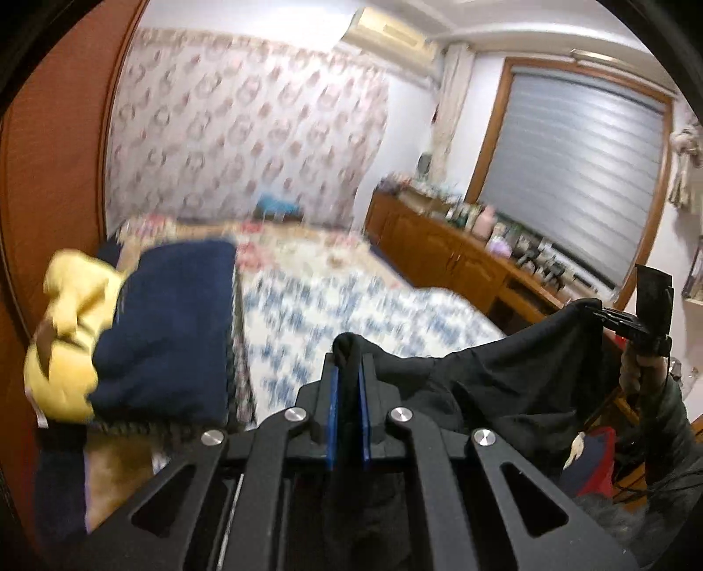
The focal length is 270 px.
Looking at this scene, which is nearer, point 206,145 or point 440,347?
point 440,347

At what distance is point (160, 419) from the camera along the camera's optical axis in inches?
7.43

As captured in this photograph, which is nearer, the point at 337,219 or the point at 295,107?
the point at 295,107

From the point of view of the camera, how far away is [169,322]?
23.6 centimetres

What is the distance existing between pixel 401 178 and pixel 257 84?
138.4cm

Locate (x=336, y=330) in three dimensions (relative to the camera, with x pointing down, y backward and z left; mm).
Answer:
(64, -448, 19)

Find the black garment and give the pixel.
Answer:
[519, 387]

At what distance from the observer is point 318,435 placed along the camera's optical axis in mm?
70

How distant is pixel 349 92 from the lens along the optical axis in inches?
69.54

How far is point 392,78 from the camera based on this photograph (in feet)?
5.920

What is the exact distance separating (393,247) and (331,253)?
938 mm

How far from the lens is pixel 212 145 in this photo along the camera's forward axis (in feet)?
5.248

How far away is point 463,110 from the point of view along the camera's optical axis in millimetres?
1838

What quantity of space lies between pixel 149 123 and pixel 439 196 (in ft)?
7.344

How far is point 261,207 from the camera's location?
1.971m

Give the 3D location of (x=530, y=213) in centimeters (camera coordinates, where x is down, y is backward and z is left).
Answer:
(-56.8, -156.9, -131.9)

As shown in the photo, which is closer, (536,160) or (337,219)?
(536,160)

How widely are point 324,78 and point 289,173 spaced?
0.859 m
